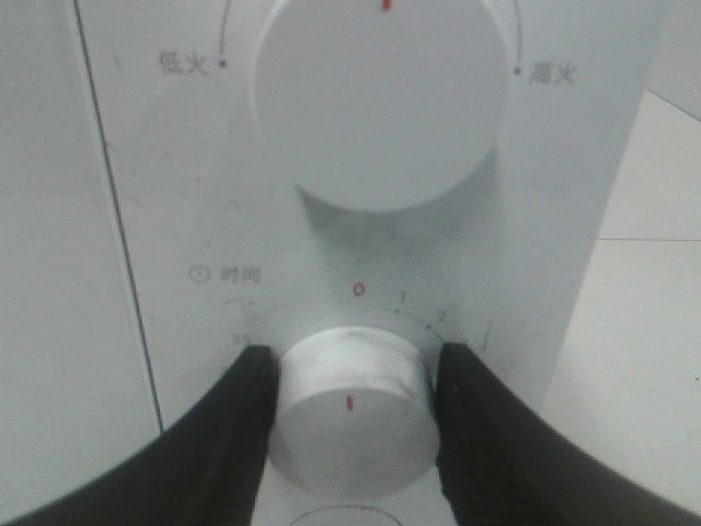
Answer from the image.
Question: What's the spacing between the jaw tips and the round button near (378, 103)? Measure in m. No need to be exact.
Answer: About 0.07 metres.

